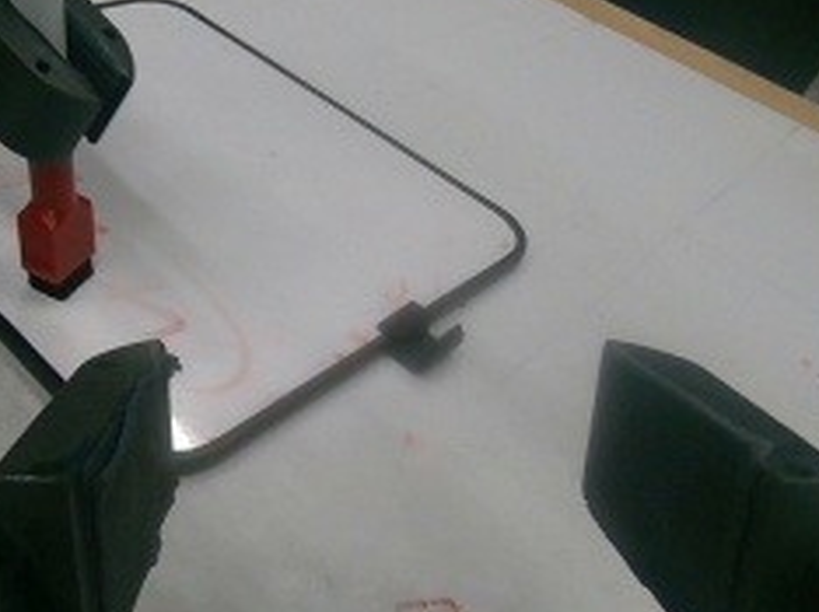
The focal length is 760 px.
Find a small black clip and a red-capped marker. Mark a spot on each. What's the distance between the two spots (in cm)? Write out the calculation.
Small black clip: pixel (418, 347), depth ≈ 21.3 cm
Red-capped marker: pixel (57, 218), depth ≈ 17.9 cm
Difference in the image plane ≈ 9.4 cm
Depth difference = 21.3 - 17.9 = 3.4 cm
Distance = sqrt(difference in the image plane^2 + depth difference^2) = sqrt(9.4^2 + 3.4^2) = 10.0 cm
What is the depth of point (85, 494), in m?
0.07
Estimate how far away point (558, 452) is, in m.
0.20
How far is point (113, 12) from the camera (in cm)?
31.0
